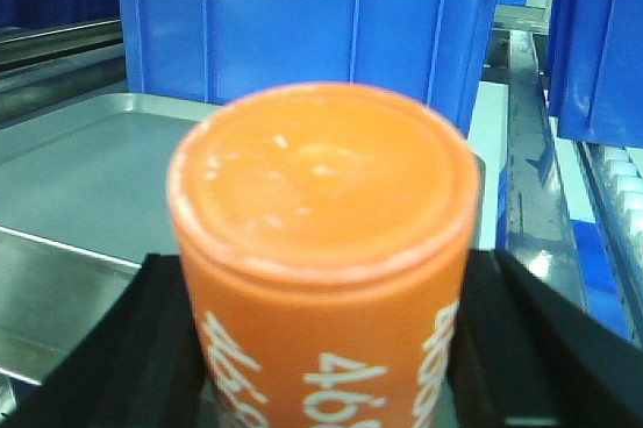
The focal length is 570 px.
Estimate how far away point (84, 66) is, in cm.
63.8
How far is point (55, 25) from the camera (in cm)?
83.0
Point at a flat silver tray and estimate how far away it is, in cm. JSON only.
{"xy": [51, 163], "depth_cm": 43.1}
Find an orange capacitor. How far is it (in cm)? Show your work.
Location: (326, 223)
Edges: (180, 257), (466, 257)
Apparent size = 466 - 180 = 286 px
Actual size ≈ 4.0 cm
Depth = focal length * actual size / apparent size = 570 * 4.0 / 286 = 8.0 cm
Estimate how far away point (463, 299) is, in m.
0.095
